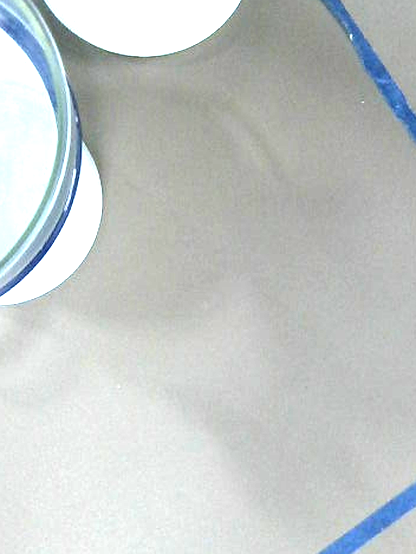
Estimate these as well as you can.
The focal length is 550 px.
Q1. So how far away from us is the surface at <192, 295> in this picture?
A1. 10 in.

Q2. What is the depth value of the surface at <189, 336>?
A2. 10 in.

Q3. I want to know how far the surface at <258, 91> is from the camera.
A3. 11 in.

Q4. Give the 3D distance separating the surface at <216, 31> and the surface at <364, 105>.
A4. 3 in.

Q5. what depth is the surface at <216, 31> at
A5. 11 in.

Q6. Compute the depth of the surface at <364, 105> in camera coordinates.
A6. 11 in.

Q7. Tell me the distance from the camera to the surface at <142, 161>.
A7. 10 in.

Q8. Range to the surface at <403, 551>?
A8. 10 in.

